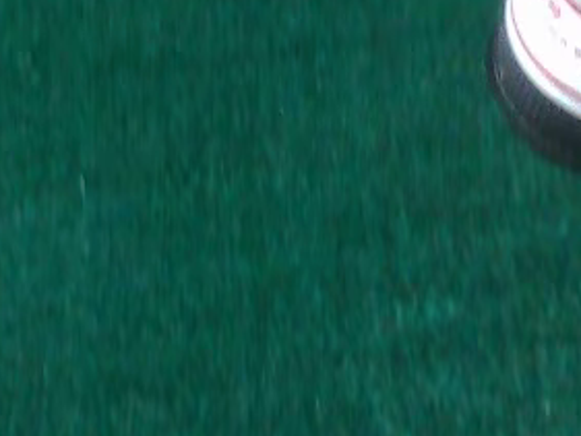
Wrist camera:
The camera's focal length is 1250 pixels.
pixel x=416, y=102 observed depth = 0.424 m
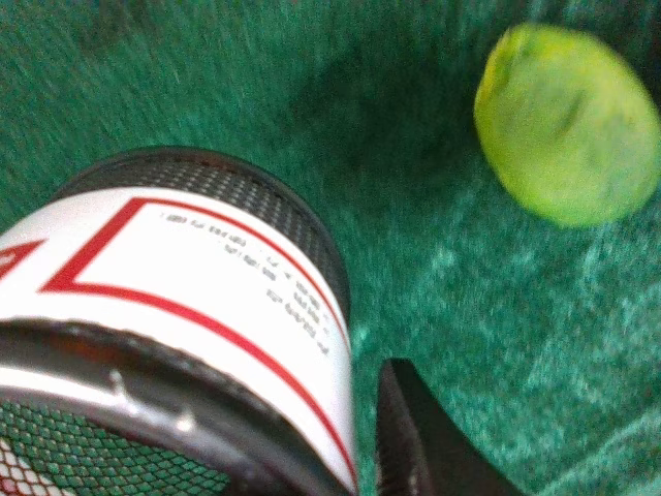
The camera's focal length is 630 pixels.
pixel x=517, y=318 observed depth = 0.322 m
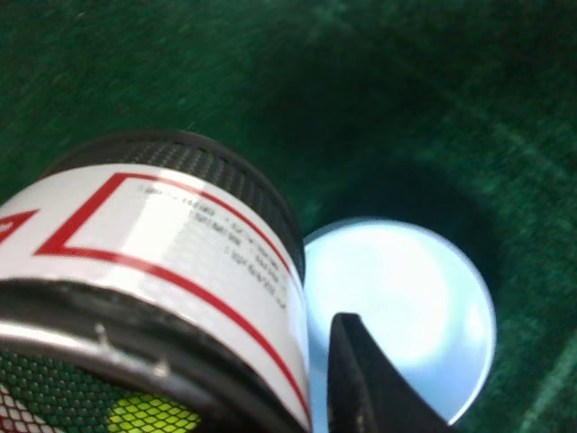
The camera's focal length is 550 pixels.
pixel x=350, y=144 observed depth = 0.303 m
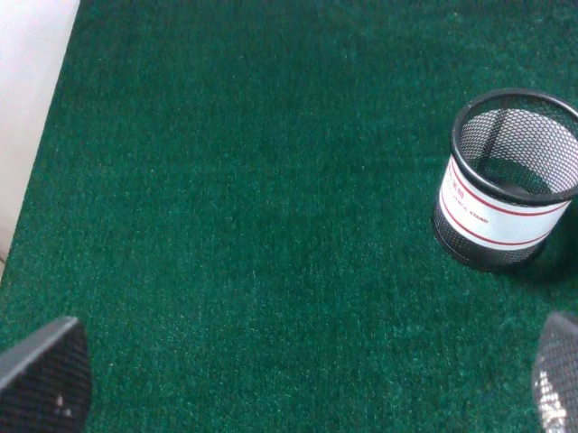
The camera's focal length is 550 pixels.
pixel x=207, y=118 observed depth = 0.492 m
